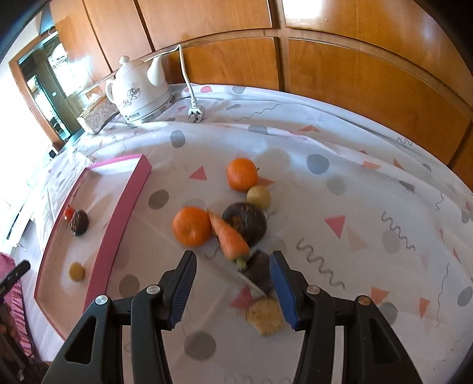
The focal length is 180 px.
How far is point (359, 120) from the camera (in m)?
0.227
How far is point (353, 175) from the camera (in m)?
0.191
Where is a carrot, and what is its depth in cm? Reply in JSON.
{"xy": [233, 247], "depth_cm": 14.4}
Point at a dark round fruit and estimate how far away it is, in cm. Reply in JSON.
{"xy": [245, 218], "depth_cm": 17.0}
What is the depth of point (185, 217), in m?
0.171
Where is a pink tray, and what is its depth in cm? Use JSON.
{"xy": [107, 190], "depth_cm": 26.7}
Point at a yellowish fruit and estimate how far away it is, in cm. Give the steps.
Pixel: (258, 195)
Edges: (248, 190), (270, 201)
Apparent span = √((270 − 248)² + (201 − 190)²) = 25 px
True span ≈ 2.6 cm
Depth = focal length × true span ÷ apparent span = 180 × 2.6 ÷ 25 = 18.7 cm
